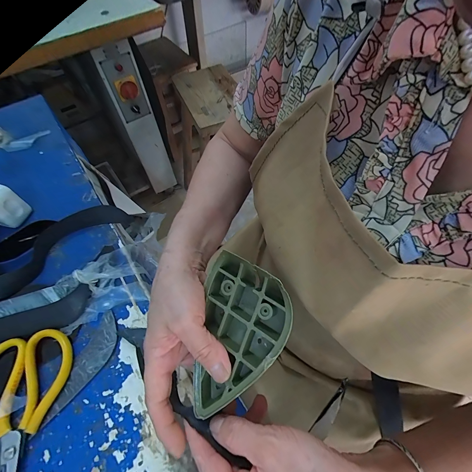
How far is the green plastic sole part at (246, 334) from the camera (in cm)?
22.2
